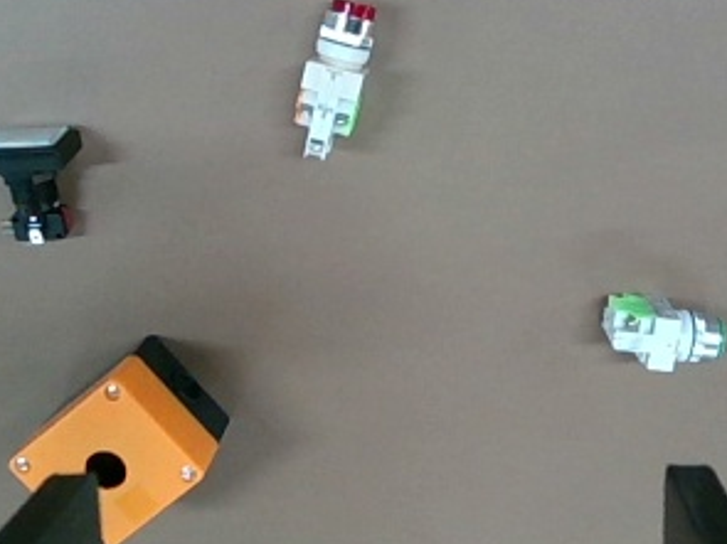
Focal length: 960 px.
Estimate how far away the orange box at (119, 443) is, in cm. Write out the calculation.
Physical size ~ 7.4 cm
Opposite edges: (79, 397), (173, 504)
Apparent size = sqrt((173 - 79)**2 + (504 - 397)**2) = 142 px
Depth = focal length * physical size / apparent size = 960 * 7.4 / 142 = 50.0 cm
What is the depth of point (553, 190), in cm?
53.4
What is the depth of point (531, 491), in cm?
56.6
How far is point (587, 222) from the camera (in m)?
0.54
